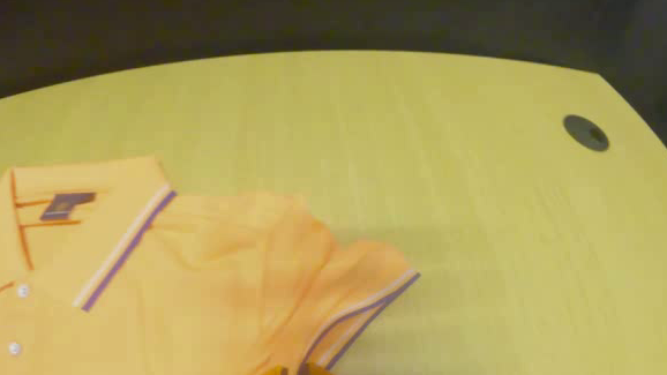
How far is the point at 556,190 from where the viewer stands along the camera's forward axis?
0.234 meters

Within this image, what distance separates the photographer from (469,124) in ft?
0.886

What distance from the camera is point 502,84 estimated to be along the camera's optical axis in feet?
1.040

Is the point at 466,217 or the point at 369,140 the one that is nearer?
the point at 466,217

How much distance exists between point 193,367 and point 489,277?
0.159 meters

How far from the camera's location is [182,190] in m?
0.220

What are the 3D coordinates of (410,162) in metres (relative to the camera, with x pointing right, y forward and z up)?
(0.051, 0.240, 0.019)

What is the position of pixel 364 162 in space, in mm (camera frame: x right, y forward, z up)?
(20, 240, 19)

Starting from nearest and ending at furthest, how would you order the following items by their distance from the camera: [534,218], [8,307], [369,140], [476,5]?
[8,307] < [534,218] < [369,140] < [476,5]

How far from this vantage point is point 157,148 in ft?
0.815

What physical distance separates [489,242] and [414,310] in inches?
2.63

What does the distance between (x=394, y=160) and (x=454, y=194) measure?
0.153 feet

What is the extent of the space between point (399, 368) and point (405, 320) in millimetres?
28

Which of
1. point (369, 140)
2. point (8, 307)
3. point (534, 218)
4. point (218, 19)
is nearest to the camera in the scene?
point (8, 307)

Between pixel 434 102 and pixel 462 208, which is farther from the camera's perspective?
pixel 434 102

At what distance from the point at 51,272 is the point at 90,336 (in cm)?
5.3

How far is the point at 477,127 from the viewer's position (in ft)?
0.881

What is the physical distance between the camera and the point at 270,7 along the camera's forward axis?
0.369m

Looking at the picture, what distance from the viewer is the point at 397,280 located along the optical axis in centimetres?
17.6

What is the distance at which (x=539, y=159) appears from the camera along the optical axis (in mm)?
253

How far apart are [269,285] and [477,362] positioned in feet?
0.373

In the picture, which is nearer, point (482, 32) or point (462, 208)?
point (462, 208)

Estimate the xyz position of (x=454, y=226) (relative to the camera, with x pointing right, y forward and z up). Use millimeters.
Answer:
(71, 207, -25)
